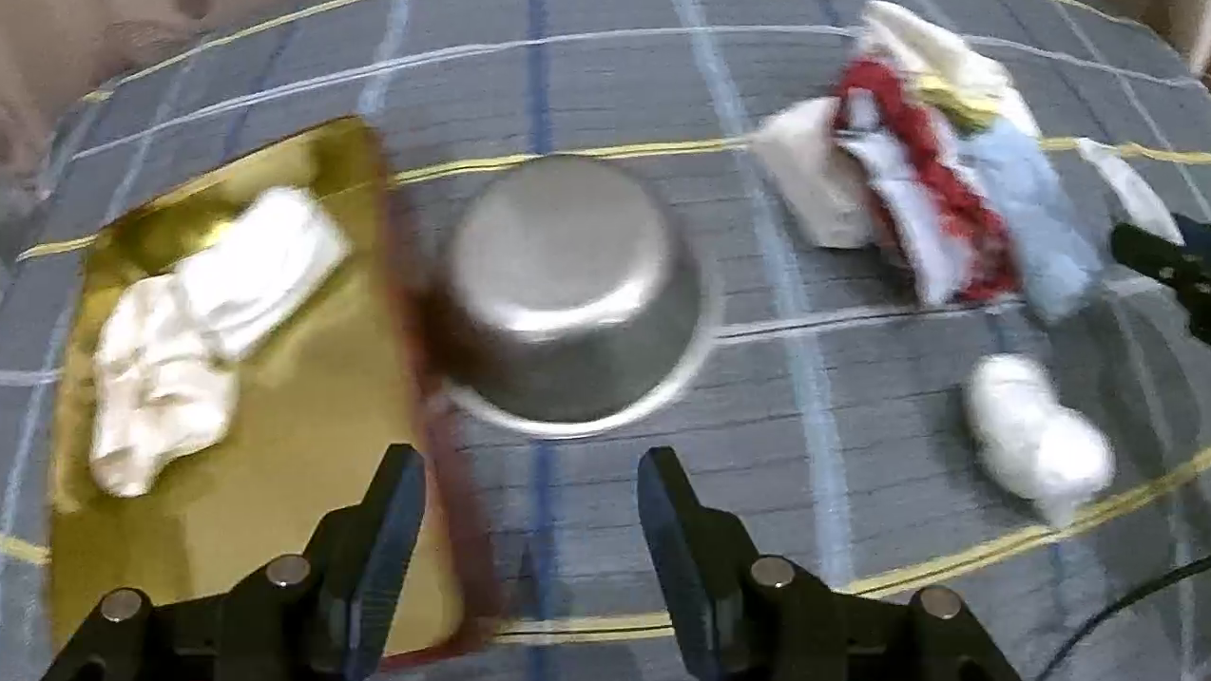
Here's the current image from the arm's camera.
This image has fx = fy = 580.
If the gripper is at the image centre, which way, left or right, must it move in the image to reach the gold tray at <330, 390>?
left
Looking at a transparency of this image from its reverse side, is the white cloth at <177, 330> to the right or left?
right
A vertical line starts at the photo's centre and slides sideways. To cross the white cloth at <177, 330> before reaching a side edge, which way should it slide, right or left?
left
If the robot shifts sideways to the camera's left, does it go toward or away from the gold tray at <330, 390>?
toward
